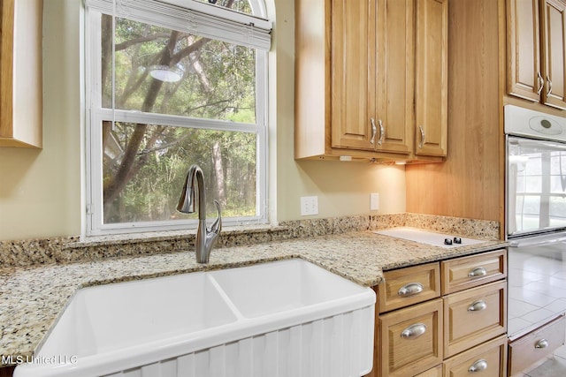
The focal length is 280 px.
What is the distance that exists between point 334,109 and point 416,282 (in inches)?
35.1

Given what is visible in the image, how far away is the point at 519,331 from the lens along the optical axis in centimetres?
161

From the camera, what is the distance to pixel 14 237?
1.12m

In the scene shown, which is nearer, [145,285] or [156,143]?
[145,285]

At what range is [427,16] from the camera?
5.59 feet

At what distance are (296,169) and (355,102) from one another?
499mm

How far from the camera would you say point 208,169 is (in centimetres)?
155

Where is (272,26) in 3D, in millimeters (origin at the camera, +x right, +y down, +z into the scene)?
(-60, -958, 1654)

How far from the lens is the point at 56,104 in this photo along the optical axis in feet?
3.90

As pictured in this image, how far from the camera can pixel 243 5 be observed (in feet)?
5.48

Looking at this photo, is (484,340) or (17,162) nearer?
(17,162)

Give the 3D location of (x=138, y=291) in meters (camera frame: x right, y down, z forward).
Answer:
(-0.52, 0.37, 1.00)

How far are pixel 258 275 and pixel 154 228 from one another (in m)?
0.60

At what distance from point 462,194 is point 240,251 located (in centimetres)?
140

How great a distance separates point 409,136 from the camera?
5.46ft

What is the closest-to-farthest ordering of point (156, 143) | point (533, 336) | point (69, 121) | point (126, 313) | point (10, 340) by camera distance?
1. point (10, 340)
2. point (126, 313)
3. point (69, 121)
4. point (156, 143)
5. point (533, 336)

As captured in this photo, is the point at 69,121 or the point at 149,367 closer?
the point at 149,367

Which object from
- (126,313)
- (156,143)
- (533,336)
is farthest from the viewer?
(533,336)

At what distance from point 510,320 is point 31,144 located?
2.44 meters

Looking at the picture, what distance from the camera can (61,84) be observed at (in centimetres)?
120

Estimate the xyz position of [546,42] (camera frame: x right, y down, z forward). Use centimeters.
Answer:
(167, -93, 178)

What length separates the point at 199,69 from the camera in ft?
5.02

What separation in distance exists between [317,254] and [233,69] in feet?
3.75
